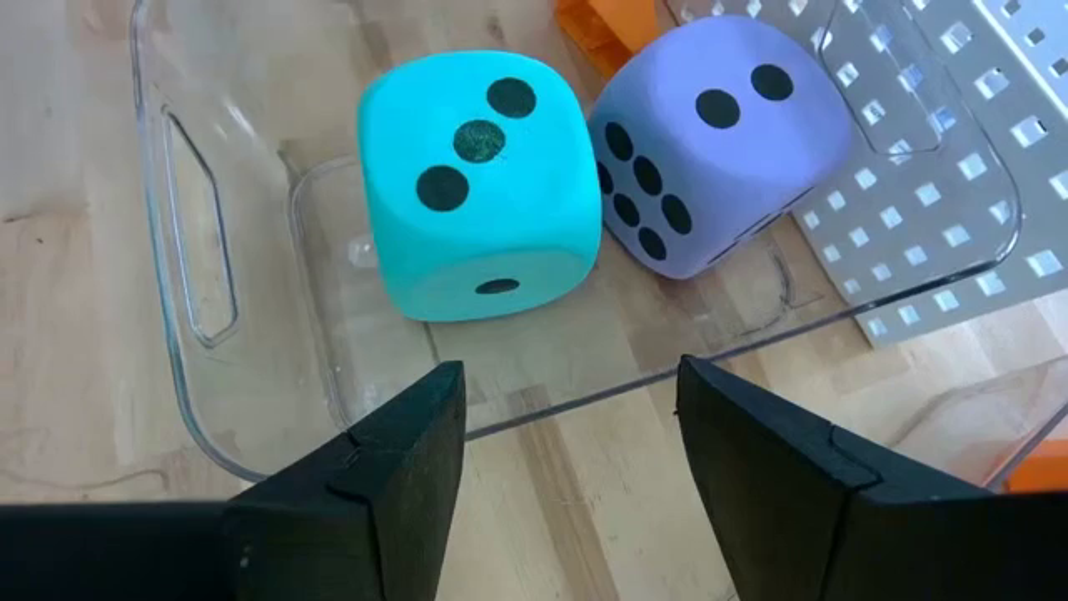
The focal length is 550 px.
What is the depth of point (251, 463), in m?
0.22
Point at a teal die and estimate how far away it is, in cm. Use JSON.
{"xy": [476, 149], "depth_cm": 18.5}
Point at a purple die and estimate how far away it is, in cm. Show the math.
Pixel: (721, 124)
Opposite edges: (641, 53), (771, 219)
Size in the image = sqrt((771 - 641)^2 + (219 - 53)^2) = 211 px
Physical size: about 7.9 cm
Depth = focal length * physical size / size in the image = 550 * 7.9 / 211 = 20.6 cm
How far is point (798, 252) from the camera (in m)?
0.28
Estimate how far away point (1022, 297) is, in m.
0.19
